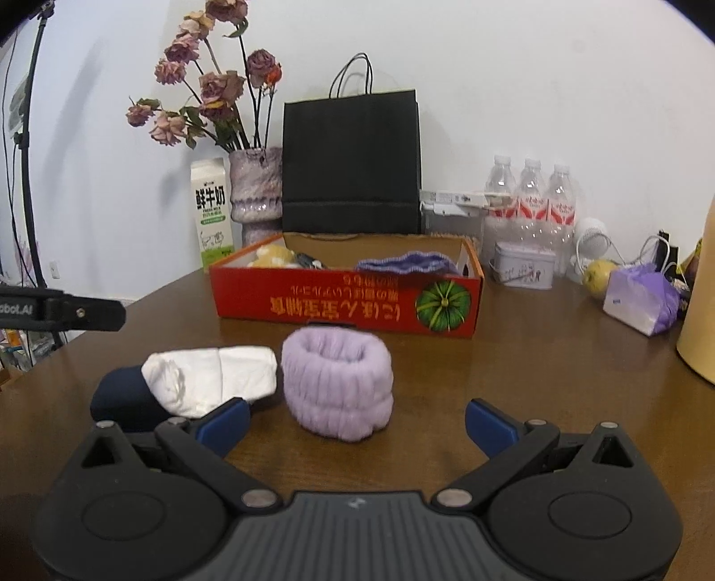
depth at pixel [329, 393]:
19.8 cm.
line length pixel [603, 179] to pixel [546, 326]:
41.9 cm.
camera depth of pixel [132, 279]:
92.3 cm.
